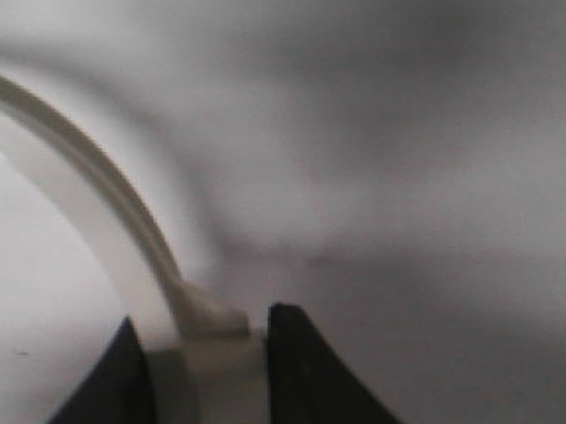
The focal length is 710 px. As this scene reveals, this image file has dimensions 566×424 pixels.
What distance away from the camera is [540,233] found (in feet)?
0.48

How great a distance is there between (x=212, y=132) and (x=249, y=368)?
0.175ft

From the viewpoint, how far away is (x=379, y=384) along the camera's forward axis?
15.0 cm

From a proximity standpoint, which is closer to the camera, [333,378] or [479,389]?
[333,378]

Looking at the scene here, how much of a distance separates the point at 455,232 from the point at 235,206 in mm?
43

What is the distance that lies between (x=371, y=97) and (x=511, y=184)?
3.2 cm

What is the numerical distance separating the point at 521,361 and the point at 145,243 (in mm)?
88

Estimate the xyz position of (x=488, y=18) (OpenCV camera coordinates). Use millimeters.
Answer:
(38, -37, 138)

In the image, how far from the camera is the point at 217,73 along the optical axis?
0.14 metres

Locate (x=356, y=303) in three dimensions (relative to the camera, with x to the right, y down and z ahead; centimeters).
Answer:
(1.5, 1.8, 14.7)

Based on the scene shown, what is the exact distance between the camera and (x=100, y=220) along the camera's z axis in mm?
95

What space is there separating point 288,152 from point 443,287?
4.1cm

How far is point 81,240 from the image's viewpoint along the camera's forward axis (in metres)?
0.13

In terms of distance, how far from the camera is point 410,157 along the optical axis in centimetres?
14.2

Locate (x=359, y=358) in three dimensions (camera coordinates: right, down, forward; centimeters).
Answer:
(1.5, 2.9, 14.9)

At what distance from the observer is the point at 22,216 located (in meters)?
0.13

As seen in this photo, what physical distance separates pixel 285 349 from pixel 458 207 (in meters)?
0.06

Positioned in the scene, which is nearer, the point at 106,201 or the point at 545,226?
the point at 106,201

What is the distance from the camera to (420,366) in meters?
0.15

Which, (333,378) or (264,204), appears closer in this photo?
(333,378)

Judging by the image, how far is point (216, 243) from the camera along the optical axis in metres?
0.14
